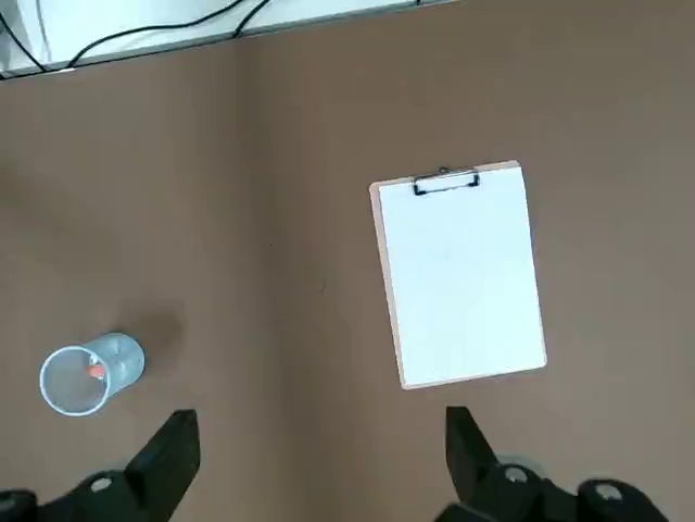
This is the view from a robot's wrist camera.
width of the clipboard (centimetres)? A rough figure will do.
=> 22 cm
Measure longest side of the clipboard. (in centimetres) A rough figure will do.
=> 32 cm
